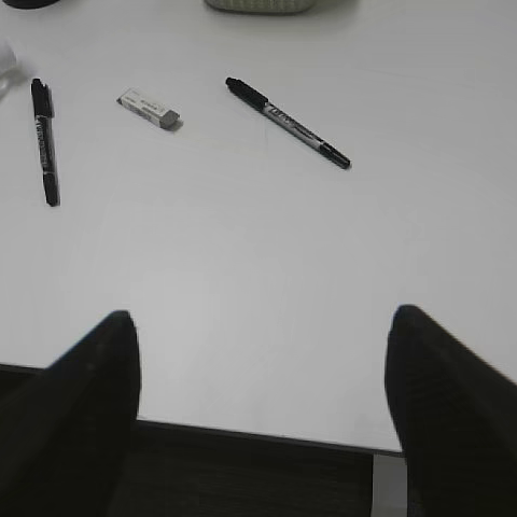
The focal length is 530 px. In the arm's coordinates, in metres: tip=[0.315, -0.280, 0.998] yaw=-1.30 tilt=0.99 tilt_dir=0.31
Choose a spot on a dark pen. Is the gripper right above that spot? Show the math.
Dark pen: at (44, 113)
Spot straight below the gripper: (287, 484)
Offset right in the image: about -0.196 m
Offset up in the image: about 0.295 m
Image right, in the arm's axes = (cos(yaw), sin(yaw)) = (cos(-1.30), sin(-1.30)) = (0.267, -0.964)
Image up, in the arm's axes = (-sin(yaw), cos(yaw)) = (0.964, 0.267)
Move = offset right * image right + offset up * image up = -0.196 * (0.267, -0.964) + 0.295 * (0.964, 0.267) = (0.232, 0.268) m
Target = tip + move = (0.315, -0.280) + (0.232, 0.268) = (0.547, -0.012) m
Length of the move = sqrt(0.232^2 + 0.268^2) = 0.354 m
Lined up (within 0.02 m)? 0.354 >= 0.02, so no
